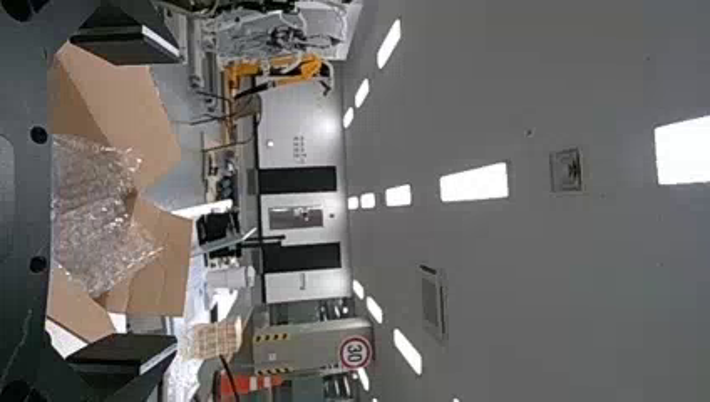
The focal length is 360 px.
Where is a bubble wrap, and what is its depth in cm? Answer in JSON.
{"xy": [104, 247], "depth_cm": 34.2}
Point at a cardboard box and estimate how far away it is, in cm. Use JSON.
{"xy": [108, 109], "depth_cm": 33.1}
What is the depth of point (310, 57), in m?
6.08
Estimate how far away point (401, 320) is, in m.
5.86
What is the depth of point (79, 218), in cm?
33.1
